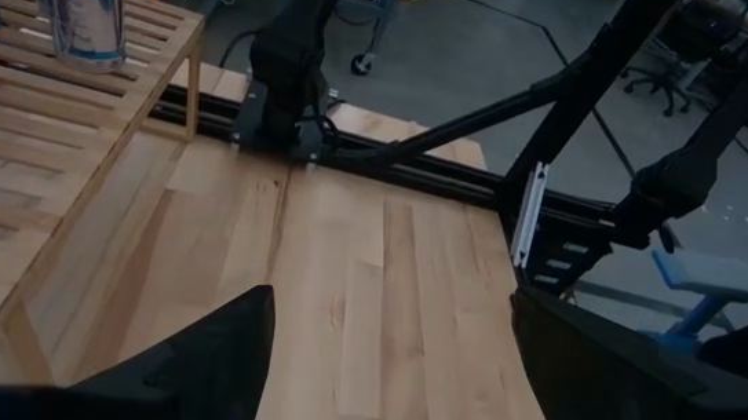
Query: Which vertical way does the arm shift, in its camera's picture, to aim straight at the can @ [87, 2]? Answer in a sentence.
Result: In my own camera frame, to point at the can @ [87, 2] I have to go up.
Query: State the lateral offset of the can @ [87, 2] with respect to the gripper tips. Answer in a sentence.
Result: The side-to-side move that centers the gripper on the can @ [87, 2] is 22.4 cm left.
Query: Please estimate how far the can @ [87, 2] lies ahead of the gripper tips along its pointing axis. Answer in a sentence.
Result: Projected onto the approach axis, the distance from the fingertips to the can @ [87, 2] comes to 28.3 cm.
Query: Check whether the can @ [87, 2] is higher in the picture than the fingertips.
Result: Yes.
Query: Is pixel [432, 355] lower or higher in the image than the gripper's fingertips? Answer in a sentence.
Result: In the image, pixel [432, 355] appears lower than the gripper's fingertips.
